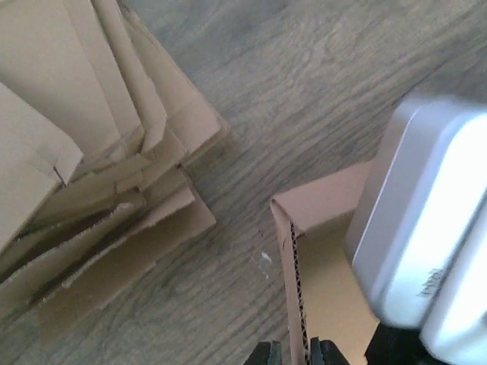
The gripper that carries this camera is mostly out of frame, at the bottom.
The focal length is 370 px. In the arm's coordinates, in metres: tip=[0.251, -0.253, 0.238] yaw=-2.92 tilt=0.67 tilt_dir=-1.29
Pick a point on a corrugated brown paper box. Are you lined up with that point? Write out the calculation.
Corrugated brown paper box: pixel (299, 215)
Where the gripper would land if lowered straight down: (308, 331)
Error right in the picture ≈ -0.001 m
Error up in the picture ≈ 0.051 m
Picture right, in the arm's axes = (cos(yaw), sin(yaw)) = (cos(-2.92), sin(-2.92)) = (-0.976, -0.220)
Picture up, in the arm's axes = (-sin(yaw), cos(yaw)) = (0.220, -0.976)
Move = error right × picture right + error up × picture up = -0.001 × (-0.976, -0.220) + 0.051 × (0.220, -0.976) = (0.012, -0.050) m
New position = tip + move = (0.251, -0.253) + (0.012, -0.050) = (0.263, -0.303) m
Distance to move = √(0.012² + (-0.050)²) = 0.051 m
Lined up (within 0.02 m)? 0.051 ≥ 0.02, so no
